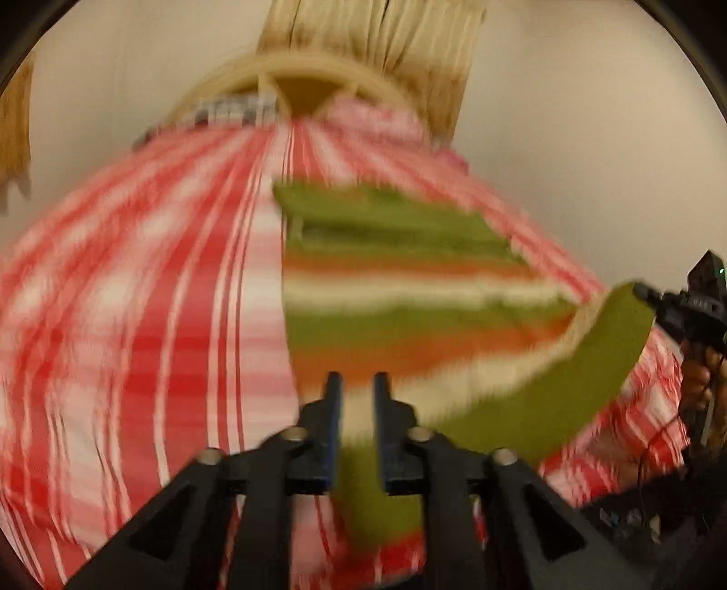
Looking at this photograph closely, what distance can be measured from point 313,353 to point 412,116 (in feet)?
5.539

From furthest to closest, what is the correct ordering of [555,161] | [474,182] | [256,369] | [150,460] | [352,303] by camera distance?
[555,161] > [474,182] > [352,303] > [256,369] > [150,460]

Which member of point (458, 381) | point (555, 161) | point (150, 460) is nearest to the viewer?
point (150, 460)

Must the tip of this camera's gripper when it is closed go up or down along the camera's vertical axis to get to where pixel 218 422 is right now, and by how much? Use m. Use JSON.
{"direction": "down", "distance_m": 0.040}

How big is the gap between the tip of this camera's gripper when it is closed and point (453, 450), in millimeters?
69

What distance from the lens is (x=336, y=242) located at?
336 mm

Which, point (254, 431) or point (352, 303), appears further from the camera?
point (352, 303)

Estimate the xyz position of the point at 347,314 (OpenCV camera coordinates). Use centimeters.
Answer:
(-0.7, 0.4, 24.7)

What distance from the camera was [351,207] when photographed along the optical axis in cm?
39.3

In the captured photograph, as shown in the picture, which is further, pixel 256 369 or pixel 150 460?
pixel 256 369

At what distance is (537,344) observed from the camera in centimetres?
26.6

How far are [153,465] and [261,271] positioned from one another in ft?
0.691

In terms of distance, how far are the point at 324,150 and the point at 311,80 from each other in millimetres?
1119

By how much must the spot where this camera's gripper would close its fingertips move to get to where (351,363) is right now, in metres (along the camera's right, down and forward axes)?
(-0.003, 0.006, 0.081)

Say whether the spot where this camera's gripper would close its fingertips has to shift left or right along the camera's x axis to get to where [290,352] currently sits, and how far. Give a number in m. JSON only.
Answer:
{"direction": "left", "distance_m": 0.050}

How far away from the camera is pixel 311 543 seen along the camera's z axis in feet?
0.405

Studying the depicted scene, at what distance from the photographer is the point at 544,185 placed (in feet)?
4.703

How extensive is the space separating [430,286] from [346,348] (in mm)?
134

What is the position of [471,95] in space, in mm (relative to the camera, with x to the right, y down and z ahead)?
(903, -1671, 1532)

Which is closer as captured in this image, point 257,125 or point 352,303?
point 352,303

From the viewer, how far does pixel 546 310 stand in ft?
1.056

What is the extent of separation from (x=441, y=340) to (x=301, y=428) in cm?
19.0

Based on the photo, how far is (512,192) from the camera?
1.769 m

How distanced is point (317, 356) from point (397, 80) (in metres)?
2.074

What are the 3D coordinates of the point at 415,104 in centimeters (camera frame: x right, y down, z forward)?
(42.5, -145.7, 154.0)

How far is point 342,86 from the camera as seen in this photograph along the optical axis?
1.384 m

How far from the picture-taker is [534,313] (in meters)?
0.305
